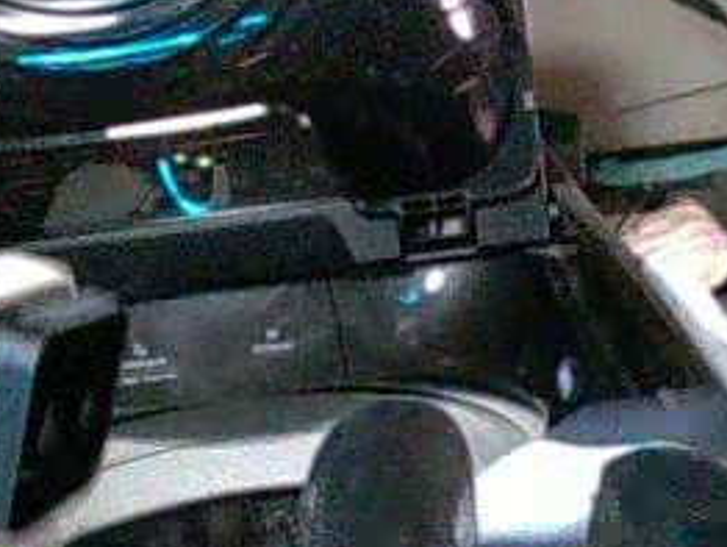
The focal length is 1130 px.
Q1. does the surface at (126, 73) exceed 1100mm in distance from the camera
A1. no

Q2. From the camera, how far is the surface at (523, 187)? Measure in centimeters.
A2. 68.1cm

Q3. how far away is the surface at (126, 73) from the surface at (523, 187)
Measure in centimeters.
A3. 25.3cm

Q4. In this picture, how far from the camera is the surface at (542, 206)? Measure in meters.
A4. 0.682m

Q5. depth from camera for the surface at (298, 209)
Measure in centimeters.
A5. 72.1cm

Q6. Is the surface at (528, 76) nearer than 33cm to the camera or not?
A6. no

